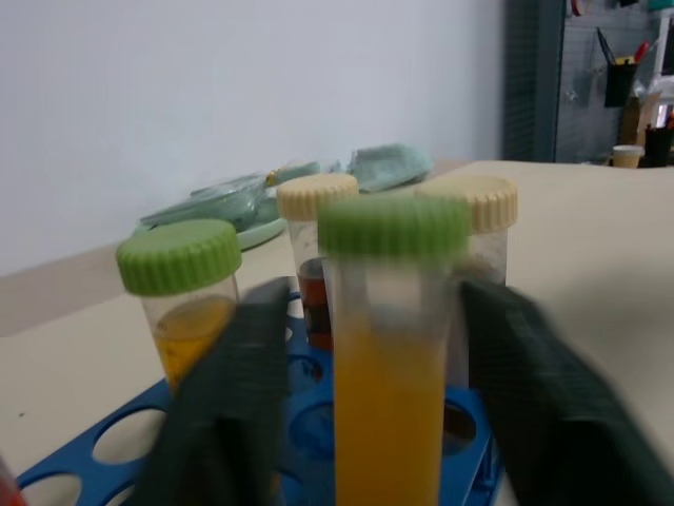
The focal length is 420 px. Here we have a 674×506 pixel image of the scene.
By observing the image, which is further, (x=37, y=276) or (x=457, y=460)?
(x=37, y=276)

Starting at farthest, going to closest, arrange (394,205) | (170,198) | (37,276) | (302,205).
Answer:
(170,198)
(37,276)
(302,205)
(394,205)

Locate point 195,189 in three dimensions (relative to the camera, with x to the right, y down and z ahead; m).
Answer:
(-0.216, -0.101, 0.630)

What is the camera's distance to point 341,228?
0.084 metres

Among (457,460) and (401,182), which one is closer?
(457,460)

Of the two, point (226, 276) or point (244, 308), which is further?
point (226, 276)

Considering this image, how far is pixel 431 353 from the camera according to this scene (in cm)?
8.8

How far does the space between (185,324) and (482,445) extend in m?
0.096

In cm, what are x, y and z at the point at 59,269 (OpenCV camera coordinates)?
(-33.0, 1.7, 48.7)

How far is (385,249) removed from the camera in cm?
8.0

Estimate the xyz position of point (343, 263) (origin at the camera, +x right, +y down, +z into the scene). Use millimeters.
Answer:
(1, 2, 85)

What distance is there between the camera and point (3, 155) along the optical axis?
464 millimetres

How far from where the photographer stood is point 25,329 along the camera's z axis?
0.350 meters

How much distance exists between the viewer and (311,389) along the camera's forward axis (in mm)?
163

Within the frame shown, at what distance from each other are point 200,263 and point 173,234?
0.053ft

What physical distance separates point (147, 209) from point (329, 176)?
1.578 ft

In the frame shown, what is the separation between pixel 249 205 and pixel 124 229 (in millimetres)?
203

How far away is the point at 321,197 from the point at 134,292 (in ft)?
0.246

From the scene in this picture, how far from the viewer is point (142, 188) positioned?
1.890 feet

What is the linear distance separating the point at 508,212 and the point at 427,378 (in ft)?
0.214

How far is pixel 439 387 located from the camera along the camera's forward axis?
94 mm

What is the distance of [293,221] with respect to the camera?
16.8 cm

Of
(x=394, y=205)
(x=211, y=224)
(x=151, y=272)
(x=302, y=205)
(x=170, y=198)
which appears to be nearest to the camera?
(x=394, y=205)
